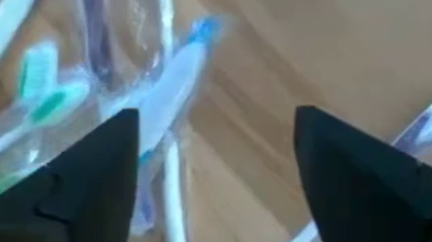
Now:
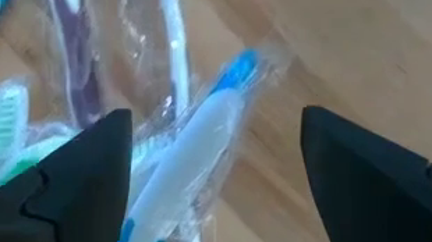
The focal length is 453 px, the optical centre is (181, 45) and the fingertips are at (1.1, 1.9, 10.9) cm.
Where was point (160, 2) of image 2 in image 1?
out of view
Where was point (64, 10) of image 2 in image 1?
out of view
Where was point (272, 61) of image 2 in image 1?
[228, 26]
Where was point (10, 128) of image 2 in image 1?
[45, 74]
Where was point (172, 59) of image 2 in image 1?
[162, 29]
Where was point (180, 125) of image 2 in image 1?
[164, 72]
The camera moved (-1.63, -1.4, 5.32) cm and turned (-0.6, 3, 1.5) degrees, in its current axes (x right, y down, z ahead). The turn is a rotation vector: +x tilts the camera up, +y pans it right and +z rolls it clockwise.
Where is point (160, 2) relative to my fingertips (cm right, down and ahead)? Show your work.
Match in image 1: out of view, so can't triangulate
Depth by eye ≈ 14.8 cm
Right of the camera = (x - centre x) × depth / focal length = (160 - 181) × 14.8 / 453 = -0.7 cm
Down from the camera = (y - centre y) × depth / focal length = (2 - 45) × 14.8 / 453 = -1.4 cm
Offset = (right, down, depth) - fingertips = (-0.7, -1.4, 14.8) - (1.1, 1.9, 10.9) = (-1.8, -3.3, 3.9) cm
Is that point where the fingertips would close? no
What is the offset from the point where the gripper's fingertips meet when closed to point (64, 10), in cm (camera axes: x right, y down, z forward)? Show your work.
Match in image 1: out of view, so can't triangulate
Depth by eye ≈ 15.2 cm
Right of the camera = (x - centre x) × depth / focal length = (64 - 181) × 15.2 / 453 = -3.9 cm
Down from the camera = (y - centre y) × depth / focal length = (10 - 45) × 15.2 / 453 = -1.2 cm
Offset = (right, down, depth) - fingertips = (-3.9, -1.2, 15.2) - (1.1, 1.9, 10.9) = (-5.0, -3.1, 4.3) cm
Is that point where the fingertips would close? no
